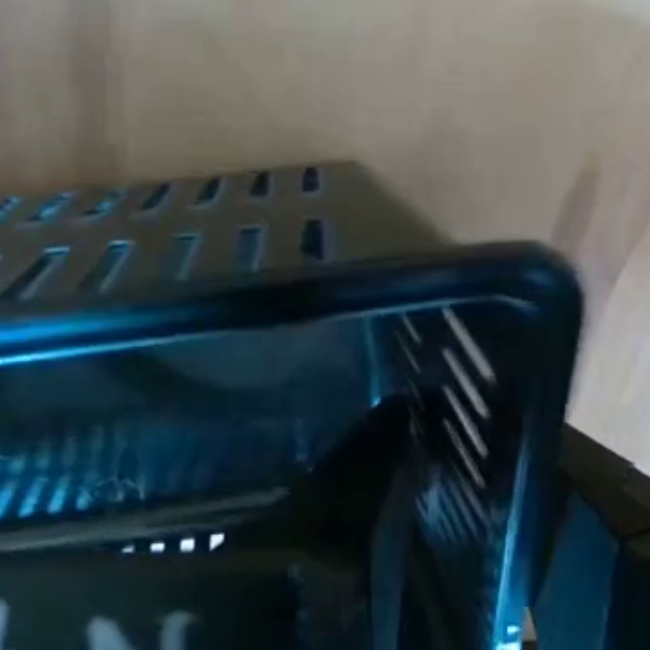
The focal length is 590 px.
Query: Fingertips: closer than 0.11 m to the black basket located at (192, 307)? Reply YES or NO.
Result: YES
